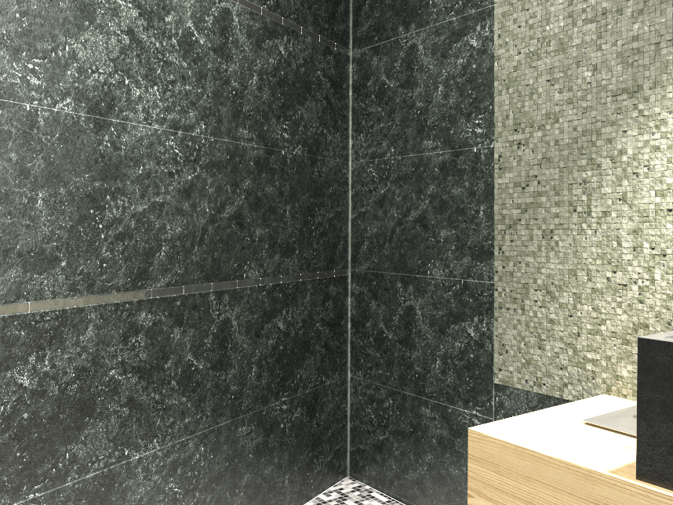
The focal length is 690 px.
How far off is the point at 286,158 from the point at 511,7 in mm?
1148

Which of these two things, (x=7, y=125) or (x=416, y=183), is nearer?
(x=7, y=125)

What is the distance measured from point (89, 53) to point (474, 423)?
196 cm

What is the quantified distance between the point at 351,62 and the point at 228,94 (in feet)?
3.30

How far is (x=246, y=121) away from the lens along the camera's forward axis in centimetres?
283

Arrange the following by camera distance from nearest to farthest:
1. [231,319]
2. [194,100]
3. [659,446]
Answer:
[659,446] → [194,100] → [231,319]

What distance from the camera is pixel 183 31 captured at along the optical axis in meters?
2.52

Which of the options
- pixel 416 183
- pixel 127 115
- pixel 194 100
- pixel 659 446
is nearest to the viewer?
pixel 659 446

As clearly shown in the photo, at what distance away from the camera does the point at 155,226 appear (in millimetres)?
2428

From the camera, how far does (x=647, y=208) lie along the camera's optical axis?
6.89 feet

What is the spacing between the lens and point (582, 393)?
2.33 meters

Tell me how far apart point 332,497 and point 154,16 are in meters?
2.26

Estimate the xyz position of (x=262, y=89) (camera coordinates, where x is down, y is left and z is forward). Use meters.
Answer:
(-0.68, 0.30, 2.91)

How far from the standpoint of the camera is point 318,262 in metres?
3.31

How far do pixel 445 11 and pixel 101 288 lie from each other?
1.78 m

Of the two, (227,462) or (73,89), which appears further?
(227,462)

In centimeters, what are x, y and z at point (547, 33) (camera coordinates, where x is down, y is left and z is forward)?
(-81, -78, 243)

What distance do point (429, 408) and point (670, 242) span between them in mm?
1394

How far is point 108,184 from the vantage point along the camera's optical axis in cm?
226

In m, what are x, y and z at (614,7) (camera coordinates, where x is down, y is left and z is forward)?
(-0.83, -0.93, 2.19)

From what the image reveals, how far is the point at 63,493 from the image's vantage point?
7.07 feet

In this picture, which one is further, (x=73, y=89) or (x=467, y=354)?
(x=467, y=354)

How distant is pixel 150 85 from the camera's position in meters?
2.39
